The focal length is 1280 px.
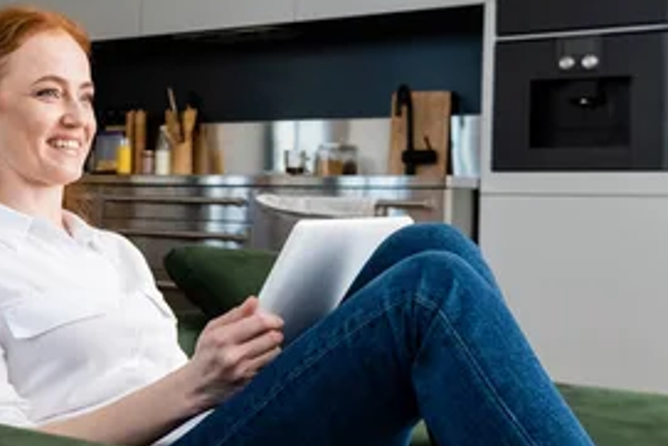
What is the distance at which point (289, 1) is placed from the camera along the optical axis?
16.8ft

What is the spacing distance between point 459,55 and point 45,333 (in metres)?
3.76

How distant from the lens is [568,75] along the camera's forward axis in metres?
4.38

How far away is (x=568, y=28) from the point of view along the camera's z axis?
4.38 metres

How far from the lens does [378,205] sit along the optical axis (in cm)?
467

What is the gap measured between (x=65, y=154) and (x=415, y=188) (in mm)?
2946

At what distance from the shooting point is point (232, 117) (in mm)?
5833

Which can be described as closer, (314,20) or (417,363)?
(417,363)

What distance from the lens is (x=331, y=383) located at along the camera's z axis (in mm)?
1261

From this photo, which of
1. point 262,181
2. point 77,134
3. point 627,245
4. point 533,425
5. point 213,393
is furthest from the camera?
point 262,181

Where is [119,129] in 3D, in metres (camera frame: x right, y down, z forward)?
(-1.00, -0.44, 5.94)

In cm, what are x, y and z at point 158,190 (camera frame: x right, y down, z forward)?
(-73, -14, 532)

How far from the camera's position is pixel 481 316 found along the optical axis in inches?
46.6

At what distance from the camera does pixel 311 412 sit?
1.27 m

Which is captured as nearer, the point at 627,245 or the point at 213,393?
the point at 213,393

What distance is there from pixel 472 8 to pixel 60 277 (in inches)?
133

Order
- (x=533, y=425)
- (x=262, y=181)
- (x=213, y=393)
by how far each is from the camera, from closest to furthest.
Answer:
1. (x=533, y=425)
2. (x=213, y=393)
3. (x=262, y=181)

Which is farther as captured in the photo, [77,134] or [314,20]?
[314,20]

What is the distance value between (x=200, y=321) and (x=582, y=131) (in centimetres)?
227

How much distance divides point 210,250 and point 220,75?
3.50 meters

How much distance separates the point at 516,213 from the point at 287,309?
3.10 m

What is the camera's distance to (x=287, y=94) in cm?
564

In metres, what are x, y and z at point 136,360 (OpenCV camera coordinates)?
(-0.25, 0.18, 1.64)
